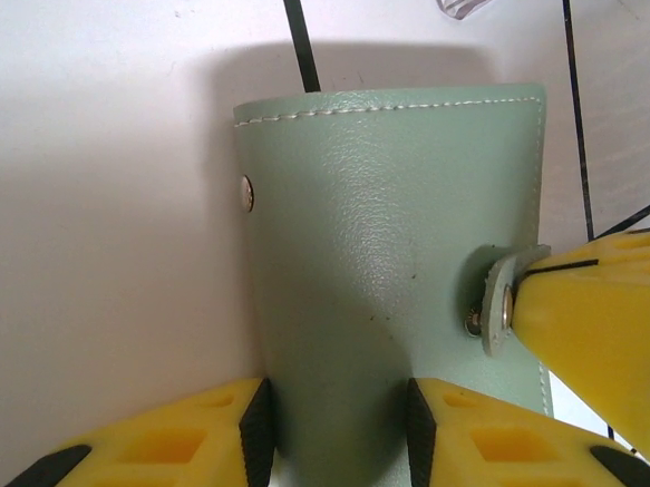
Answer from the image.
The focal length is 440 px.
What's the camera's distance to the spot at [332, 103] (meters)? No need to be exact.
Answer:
approx. 0.08 meters
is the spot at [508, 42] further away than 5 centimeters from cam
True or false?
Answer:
true
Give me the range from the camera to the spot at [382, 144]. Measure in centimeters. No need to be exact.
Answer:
approx. 8 centimeters
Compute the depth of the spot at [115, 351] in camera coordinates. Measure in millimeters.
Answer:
approx. 79 millimeters
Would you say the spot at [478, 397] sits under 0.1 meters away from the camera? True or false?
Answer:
true
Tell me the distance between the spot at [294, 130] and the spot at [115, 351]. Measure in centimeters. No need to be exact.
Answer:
approx. 5 centimeters
